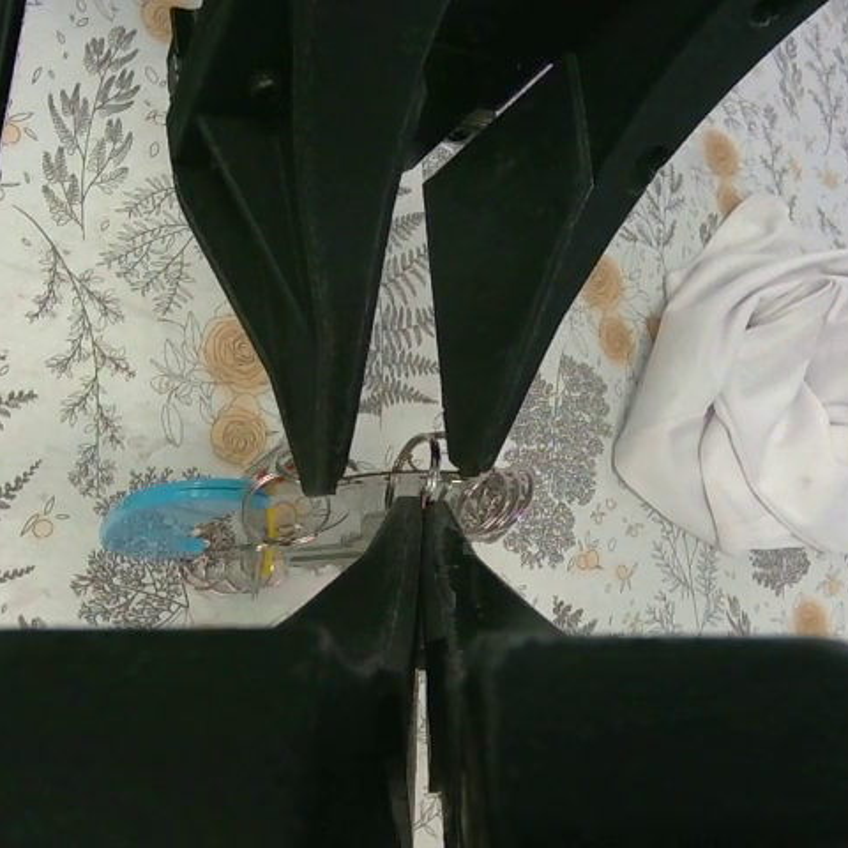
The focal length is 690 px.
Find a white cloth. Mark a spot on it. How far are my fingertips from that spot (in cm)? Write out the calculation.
Where the fingertips would meet: at (423, 518), depth ≈ 14.9 cm
White cloth: at (776, 431), depth ≈ 46.8 cm
Forward = object depth - fingertip depth = 46.8 - 14.9 = 31.9 cm
Right of the fingertips ≈ 23.9 cm
Down from the fingertips ≈ -1.9 cm
Straight-line distance = √(forward² + right² + down²) = √(31.9² + 23.9² + (-1.9)²) = 39.9 cm
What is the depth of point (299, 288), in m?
0.133
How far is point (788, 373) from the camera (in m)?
0.454
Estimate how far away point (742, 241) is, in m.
0.499
